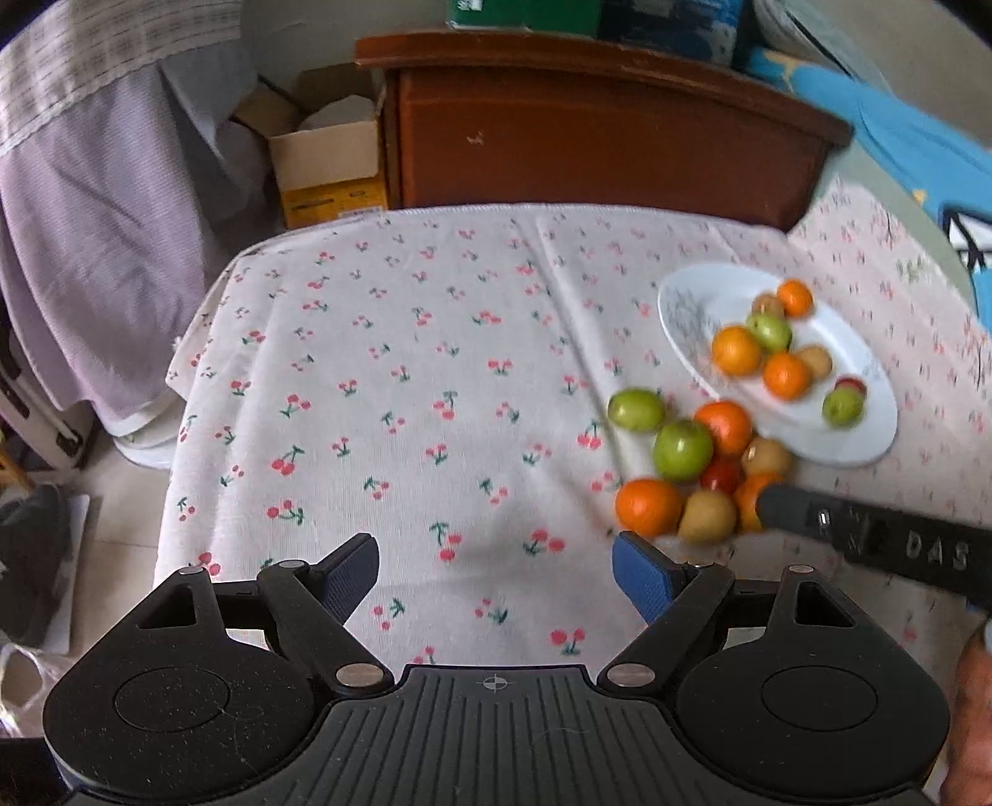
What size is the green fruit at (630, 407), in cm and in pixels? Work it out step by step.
Actual size ≈ 3.0 cm
Endpoints: (608, 404), (665, 414)
Size in the image = √((665 − 608)² + (414 − 404)²) = 58 px
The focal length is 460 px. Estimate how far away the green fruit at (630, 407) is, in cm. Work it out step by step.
Depth = focal length × actual size / size in the image = 460 × 3.0 / 58 = 23.8 cm
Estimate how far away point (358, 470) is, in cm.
21.6
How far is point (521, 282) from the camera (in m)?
0.320
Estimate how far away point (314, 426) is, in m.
0.230
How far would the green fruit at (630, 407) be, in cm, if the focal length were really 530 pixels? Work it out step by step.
Depth = focal length × actual size / size in the image = 530 × 3.0 / 58 = 27.4 cm
